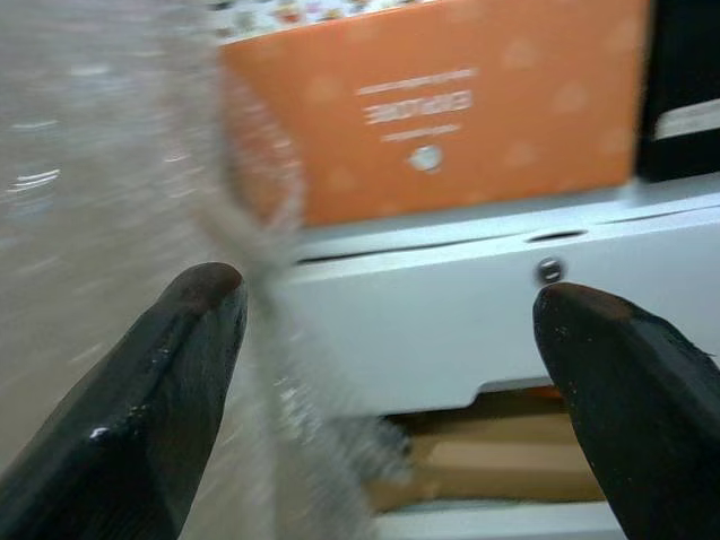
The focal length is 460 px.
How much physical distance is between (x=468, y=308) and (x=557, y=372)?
0.788 feet

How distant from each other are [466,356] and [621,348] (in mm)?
285

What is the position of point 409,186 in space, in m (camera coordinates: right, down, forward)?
(0.033, -0.055, 0.306)

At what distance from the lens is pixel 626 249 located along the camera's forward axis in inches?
12.20

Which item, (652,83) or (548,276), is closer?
(652,83)

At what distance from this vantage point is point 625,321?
7.3 cm

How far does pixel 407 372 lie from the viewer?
0.350m

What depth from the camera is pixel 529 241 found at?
312 mm

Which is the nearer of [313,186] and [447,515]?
[313,186]

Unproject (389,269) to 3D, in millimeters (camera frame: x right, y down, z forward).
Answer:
(20, 0, 313)

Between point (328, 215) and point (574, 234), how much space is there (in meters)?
0.169

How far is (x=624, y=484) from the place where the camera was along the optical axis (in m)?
0.071

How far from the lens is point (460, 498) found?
46.8 centimetres

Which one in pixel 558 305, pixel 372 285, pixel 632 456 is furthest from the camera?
pixel 372 285

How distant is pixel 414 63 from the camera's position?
27.1cm

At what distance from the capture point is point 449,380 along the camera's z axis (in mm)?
356

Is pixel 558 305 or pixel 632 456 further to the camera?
pixel 558 305

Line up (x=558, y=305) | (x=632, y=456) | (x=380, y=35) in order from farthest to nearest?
(x=380, y=35)
(x=558, y=305)
(x=632, y=456)

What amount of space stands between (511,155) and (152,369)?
278 mm

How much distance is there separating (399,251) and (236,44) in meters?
0.166

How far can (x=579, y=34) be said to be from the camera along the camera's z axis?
0.261 meters

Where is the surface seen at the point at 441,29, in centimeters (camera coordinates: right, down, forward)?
(4.7, -13.8, 26.2)

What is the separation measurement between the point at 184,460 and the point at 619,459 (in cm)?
6.8
